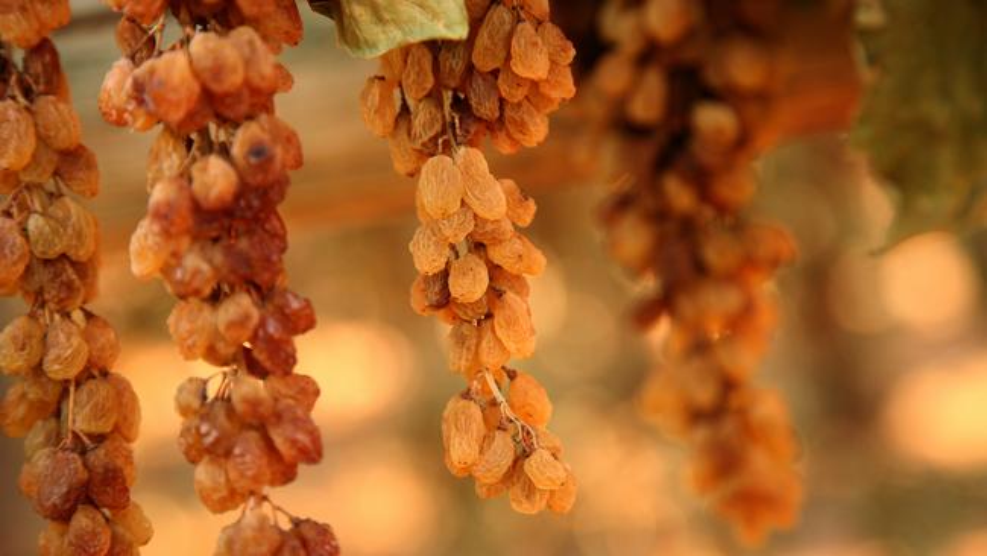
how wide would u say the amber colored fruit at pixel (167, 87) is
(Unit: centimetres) Approximately 1.4 cm
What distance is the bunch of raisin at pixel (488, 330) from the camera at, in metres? Approximately 0.507 m
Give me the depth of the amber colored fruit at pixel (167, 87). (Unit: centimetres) Approximately 46.9 cm
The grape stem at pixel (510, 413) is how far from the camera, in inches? Approximately 19.8 in
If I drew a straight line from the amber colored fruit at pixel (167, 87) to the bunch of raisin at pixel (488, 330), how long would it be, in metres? Approximately 0.099 m
